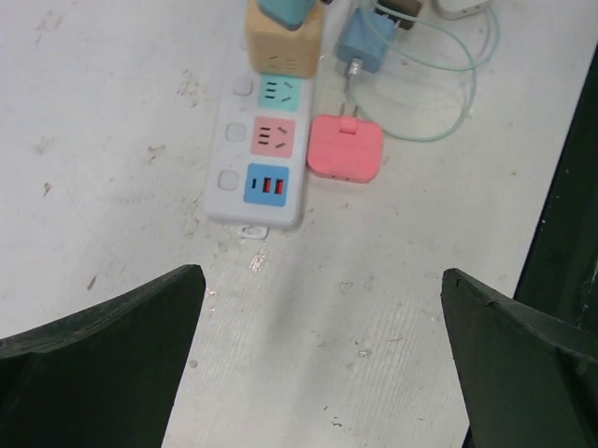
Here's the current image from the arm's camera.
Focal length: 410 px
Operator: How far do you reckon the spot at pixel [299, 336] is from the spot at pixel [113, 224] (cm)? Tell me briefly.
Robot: Roughly 18.8 cm in a straight line.
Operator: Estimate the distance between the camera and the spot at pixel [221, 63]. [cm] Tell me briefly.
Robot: Looks like 38.8 cm.
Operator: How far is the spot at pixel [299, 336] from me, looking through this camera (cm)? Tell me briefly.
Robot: Maybe 34.8 cm.
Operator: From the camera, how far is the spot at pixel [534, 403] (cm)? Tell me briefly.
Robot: About 7.4 cm.
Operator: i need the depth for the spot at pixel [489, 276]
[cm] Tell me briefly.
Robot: About 35.4 cm.
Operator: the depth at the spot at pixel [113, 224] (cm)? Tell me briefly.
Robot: That's 36.4 cm.
